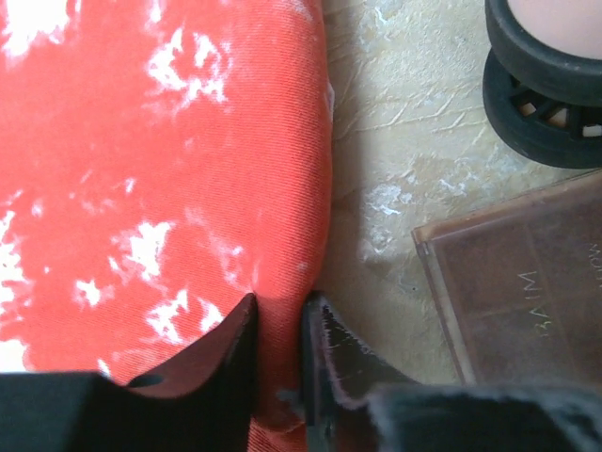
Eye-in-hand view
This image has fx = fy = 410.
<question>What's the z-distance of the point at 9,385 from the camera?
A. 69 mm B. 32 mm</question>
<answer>B.</answer>
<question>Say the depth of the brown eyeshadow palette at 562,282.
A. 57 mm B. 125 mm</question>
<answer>B.</answer>
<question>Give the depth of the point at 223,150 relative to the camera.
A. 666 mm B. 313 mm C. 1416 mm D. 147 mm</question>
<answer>D.</answer>
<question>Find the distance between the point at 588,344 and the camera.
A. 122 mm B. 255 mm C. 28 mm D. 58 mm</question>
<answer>A.</answer>
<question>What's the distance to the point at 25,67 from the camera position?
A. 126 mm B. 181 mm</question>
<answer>B.</answer>
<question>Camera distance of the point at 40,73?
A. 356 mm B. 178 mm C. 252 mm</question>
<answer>B.</answer>
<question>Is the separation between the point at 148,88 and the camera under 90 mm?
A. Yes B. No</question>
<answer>B.</answer>
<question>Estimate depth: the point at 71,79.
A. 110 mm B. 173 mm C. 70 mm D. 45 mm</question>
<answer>B.</answer>
